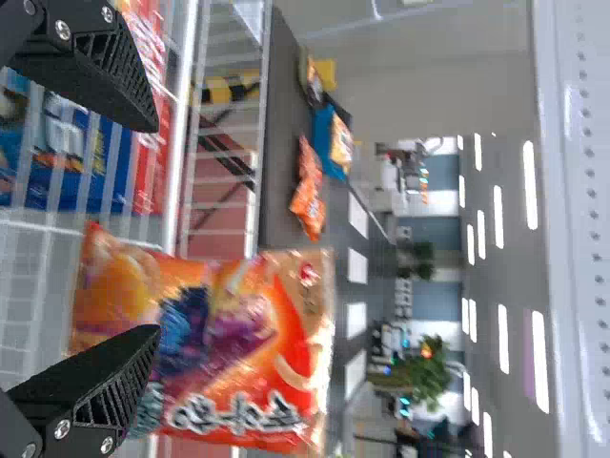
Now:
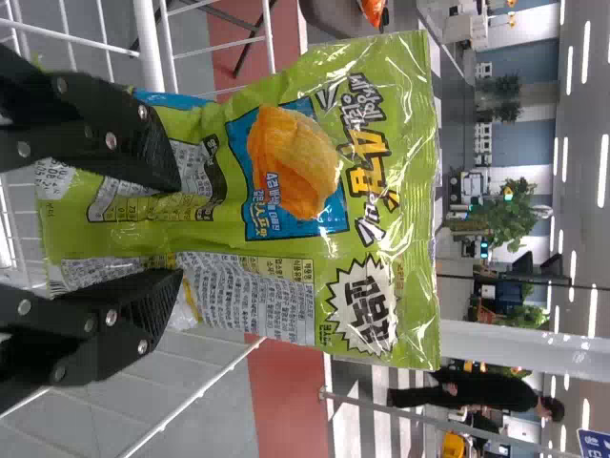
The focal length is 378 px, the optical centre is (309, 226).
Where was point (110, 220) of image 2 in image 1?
out of view
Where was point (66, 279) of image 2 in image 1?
out of view
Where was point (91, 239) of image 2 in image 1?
out of view
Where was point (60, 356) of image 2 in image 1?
on the gripper
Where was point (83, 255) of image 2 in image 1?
out of view
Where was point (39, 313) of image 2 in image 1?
on the gripper
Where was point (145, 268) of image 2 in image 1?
out of view
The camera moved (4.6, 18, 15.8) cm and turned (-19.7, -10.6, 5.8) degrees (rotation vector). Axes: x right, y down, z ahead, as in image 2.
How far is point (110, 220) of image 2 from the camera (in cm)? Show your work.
Match in image 1: out of view, so can't triangulate
Estimated depth: about 17.5 cm
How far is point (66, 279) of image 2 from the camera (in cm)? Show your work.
Match in image 1: out of view, so can't triangulate
Estimated depth: about 18.1 cm
